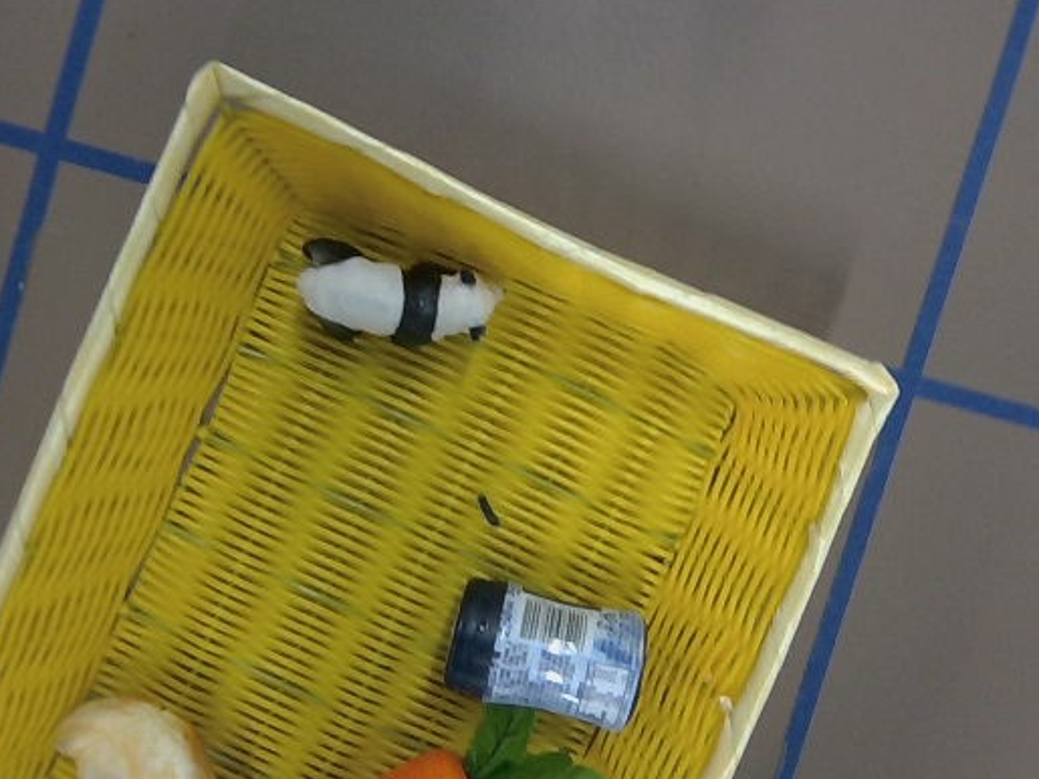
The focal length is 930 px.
**the small bottle seen at (523, 648) how wide
A) 0.016m
B) 0.042m
C) 0.026m**
B) 0.042m

**Next, the distance between the small bottle seen at (523, 648) and the yellow tray seen at (247, 539).
A) 0.062m
B) 0.135m**
B) 0.135m

**Length of the small bottle seen at (523, 648)?
A) 0.124m
B) 0.077m**
B) 0.077m

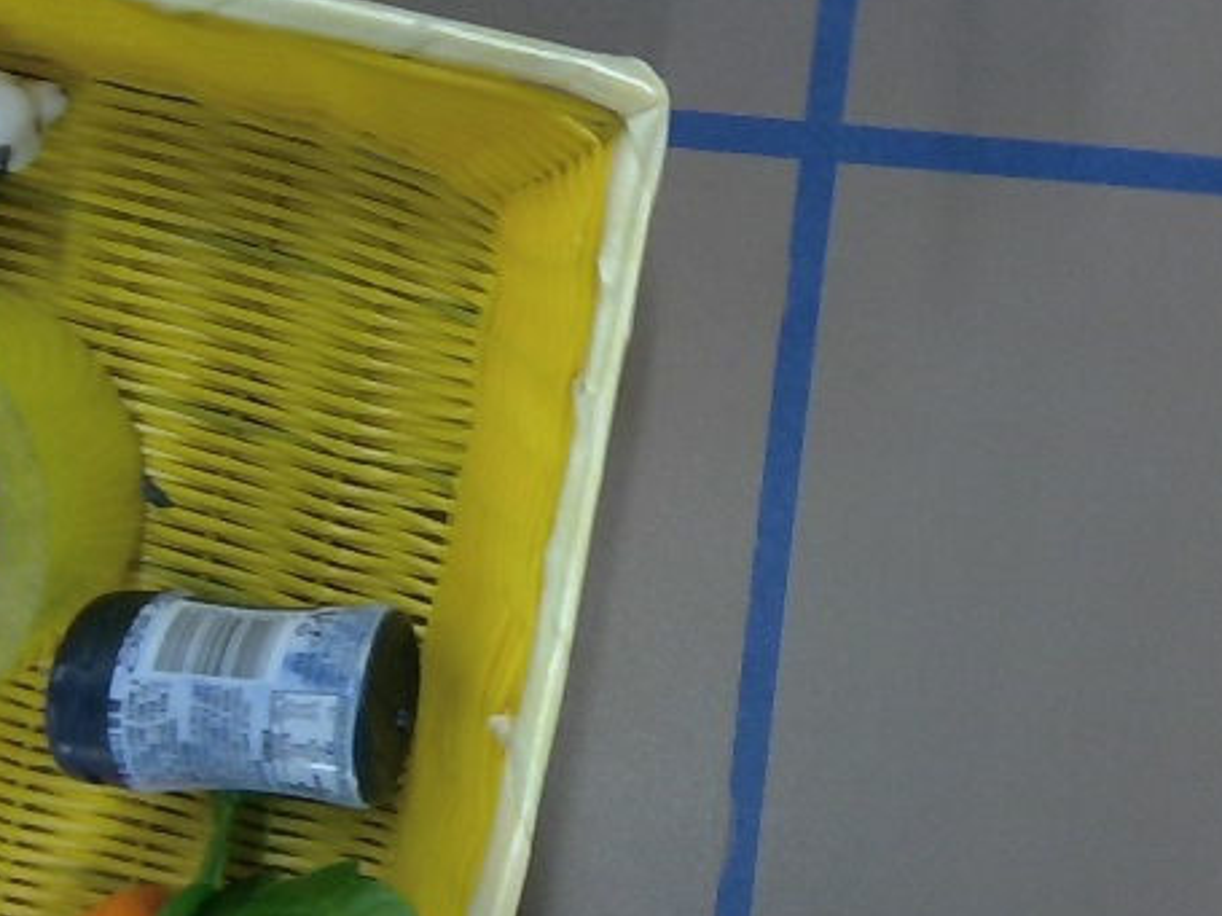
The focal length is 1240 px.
**Next, the distance between the small bottle seen at (175, 691) and the yellow tray seen at (337, 229).
A) 0.224m
B) 0.121m
C) 0.066m**
B) 0.121m

